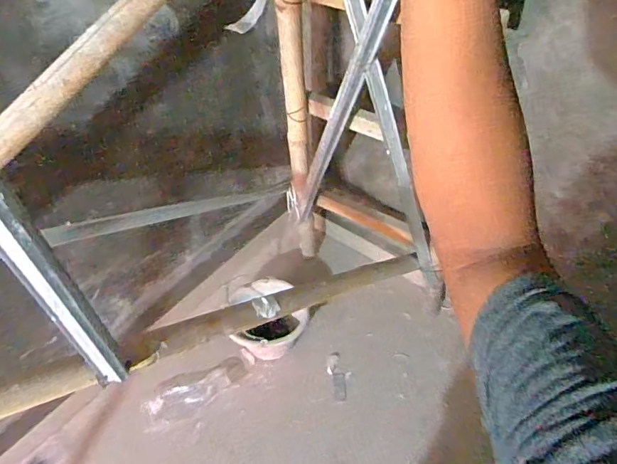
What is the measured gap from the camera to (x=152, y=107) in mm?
1427

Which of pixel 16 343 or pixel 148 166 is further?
pixel 148 166

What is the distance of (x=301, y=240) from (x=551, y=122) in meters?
1.096

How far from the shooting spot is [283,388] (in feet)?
5.426

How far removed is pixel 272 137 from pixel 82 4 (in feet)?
2.548

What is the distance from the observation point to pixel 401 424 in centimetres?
161.1

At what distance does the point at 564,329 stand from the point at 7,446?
5.727ft

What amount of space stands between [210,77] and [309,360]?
103.5 cm

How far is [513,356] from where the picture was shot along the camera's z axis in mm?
287

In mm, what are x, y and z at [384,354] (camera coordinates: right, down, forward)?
(273, 440, 1674)

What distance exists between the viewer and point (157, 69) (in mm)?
1370

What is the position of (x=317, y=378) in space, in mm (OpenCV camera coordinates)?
(32, 530, 1673)

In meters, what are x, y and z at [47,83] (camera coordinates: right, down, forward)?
(-0.419, -0.238, 0.744)

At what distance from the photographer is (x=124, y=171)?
144.7 cm

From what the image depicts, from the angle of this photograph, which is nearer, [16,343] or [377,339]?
[16,343]

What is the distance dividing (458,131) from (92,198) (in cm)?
131.1

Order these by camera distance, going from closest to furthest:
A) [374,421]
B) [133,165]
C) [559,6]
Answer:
[559,6] → [133,165] → [374,421]

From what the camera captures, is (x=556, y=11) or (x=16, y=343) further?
(x=16, y=343)

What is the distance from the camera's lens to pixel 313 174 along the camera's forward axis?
1.594m

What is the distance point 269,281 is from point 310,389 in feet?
1.354

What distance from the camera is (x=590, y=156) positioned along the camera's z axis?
107.3 centimetres

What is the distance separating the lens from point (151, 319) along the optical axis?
1.640 m

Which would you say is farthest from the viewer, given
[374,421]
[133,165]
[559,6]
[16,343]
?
[374,421]
